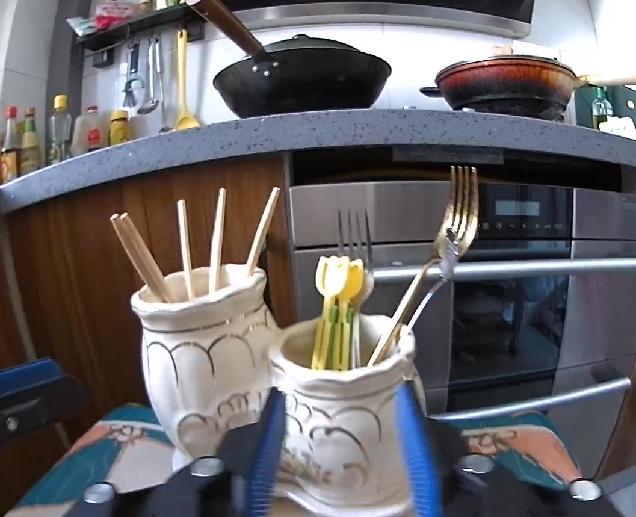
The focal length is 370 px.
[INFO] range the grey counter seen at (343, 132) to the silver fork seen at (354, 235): 12.3 cm
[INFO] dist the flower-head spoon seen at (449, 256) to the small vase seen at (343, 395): 9.6 cm
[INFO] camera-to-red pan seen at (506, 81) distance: 58.5 cm
